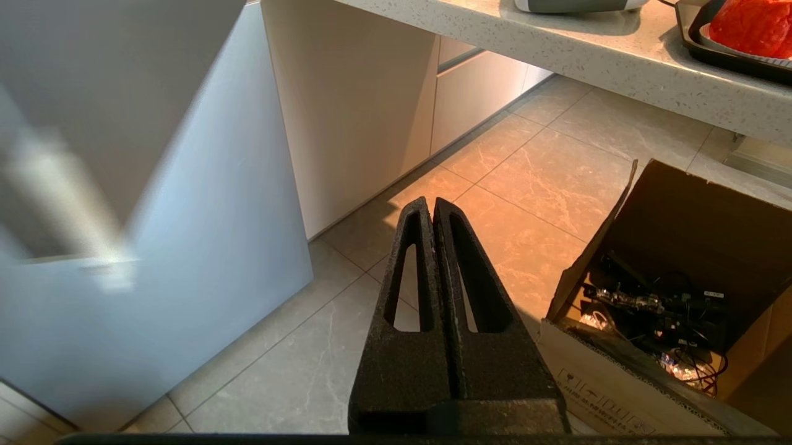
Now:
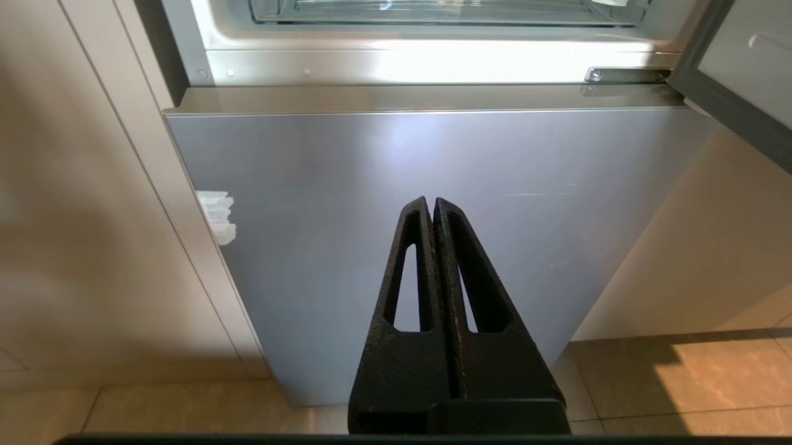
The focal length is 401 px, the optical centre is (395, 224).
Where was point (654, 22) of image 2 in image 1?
out of view
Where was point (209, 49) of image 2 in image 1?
out of view
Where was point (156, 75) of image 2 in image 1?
out of view
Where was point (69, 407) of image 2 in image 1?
out of view
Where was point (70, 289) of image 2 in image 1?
out of view
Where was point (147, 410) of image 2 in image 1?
out of view
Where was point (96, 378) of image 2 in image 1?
out of view
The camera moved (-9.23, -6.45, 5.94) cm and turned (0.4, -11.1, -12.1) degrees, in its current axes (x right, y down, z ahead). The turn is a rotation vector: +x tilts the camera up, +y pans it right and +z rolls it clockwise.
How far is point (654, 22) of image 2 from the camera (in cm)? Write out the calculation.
Match in image 1: out of view, so can't triangulate
Estimated depth ~ 44.2 cm
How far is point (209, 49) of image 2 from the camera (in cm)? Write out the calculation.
Match in image 1: out of view, so can't triangulate
Estimated depth ~ 41.3 cm
